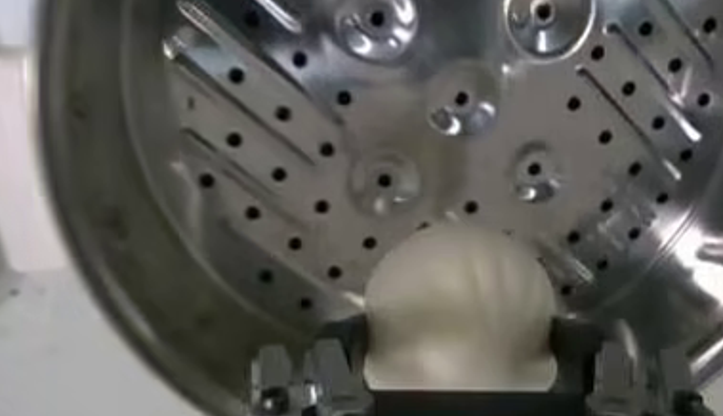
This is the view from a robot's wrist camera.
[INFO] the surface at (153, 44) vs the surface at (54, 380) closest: the surface at (153, 44)
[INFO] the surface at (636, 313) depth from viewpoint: 29.8 cm
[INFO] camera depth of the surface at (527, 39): 26.4 cm
